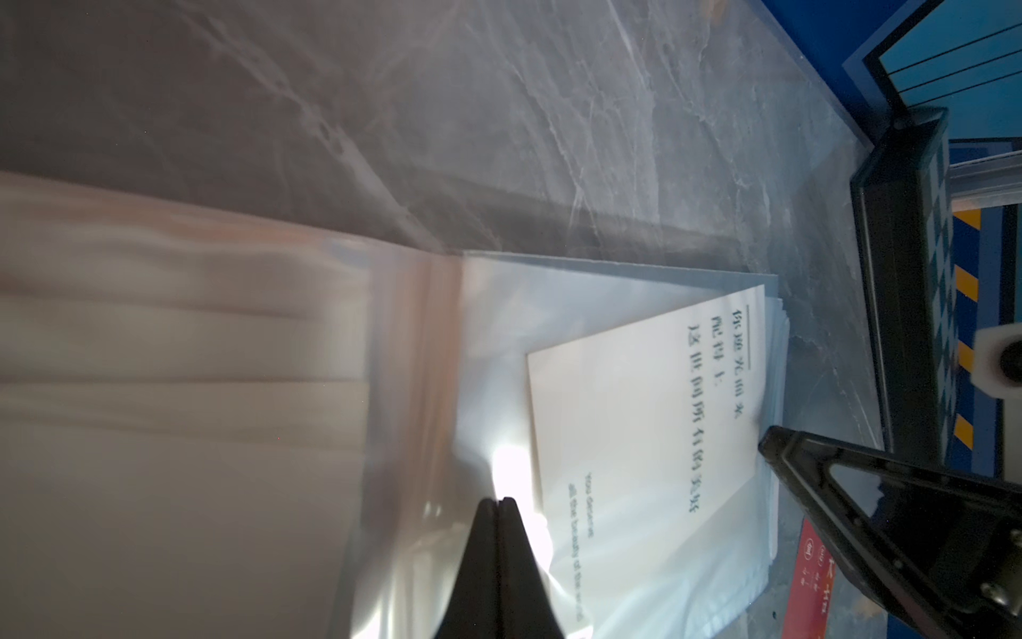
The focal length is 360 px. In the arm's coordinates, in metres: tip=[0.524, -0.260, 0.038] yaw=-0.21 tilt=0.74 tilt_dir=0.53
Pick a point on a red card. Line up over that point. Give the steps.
Red card: pixel (810, 593)
Going straight down, the gripper lands at: (469, 490)
Error right in the image ≈ 0.286 m
Error up in the image ≈ -0.144 m
Image right, in the arm's axes = (cos(yaw), sin(yaw)) = (cos(-0.21), sin(-0.21)) = (0.978, -0.208)
Image up, in the arm's axes = (-sin(yaw), cos(yaw)) = (0.208, 0.978)
Move = error right * image right + error up * image up = 0.286 * (0.978, -0.208) + (-0.144) * (0.208, 0.978) = (0.250, -0.200) m
New position = tip + move = (0.524, -0.260) + (0.250, -0.200) = (0.774, -0.460) m
Length of the move = sqrt(0.250^2 + (-0.200)^2) = 0.320 m
Lined up before the move (within 0.02 m)? 0.320 >= 0.02, so no
